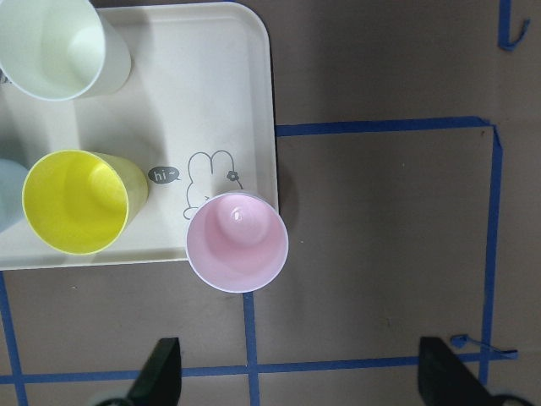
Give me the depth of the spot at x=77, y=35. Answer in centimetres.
32.5
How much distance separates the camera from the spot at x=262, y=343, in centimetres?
39.8
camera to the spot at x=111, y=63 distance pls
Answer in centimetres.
27.7
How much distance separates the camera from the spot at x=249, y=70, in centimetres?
34.4
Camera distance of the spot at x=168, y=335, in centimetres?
39.4
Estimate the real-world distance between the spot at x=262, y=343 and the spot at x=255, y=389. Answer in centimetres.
5.2
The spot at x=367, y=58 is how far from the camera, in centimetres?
34.6
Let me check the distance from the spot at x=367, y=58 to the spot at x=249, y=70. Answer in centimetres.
10.4
